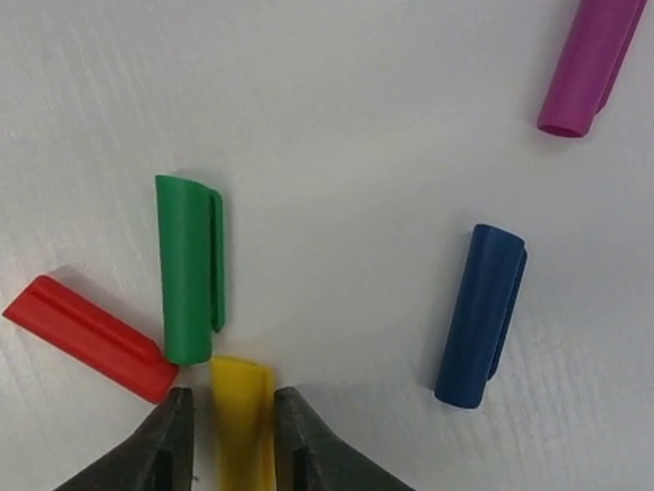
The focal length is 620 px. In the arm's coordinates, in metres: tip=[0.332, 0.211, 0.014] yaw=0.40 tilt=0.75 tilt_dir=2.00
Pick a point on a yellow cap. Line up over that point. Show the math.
Yellow cap: at (239, 453)
Spot straight below the gripper: (233, 401)
Error right in the picture ≈ 0.002 m
Error up in the picture ≈ -0.012 m
Picture right, in the arm's axes = (cos(yaw), sin(yaw)) = (cos(0.40), sin(0.40)) = (0.921, 0.389)
Picture up, in the arm's axes = (-sin(yaw), cos(yaw)) = (-0.389, 0.921)
Move = error right * picture right + error up * picture up = 0.002 * (0.921, 0.389) + (-0.012) * (-0.389, 0.921) = (0.007, -0.010) m
Target = tip + move = (0.332, 0.211) + (0.007, -0.010) = (0.339, 0.201) m
Distance to move = sqrt(0.007^2 + (-0.010)^2) = 0.012 m
Already lined up (within 0.02 m)? 0.012 < 0.02, so yes
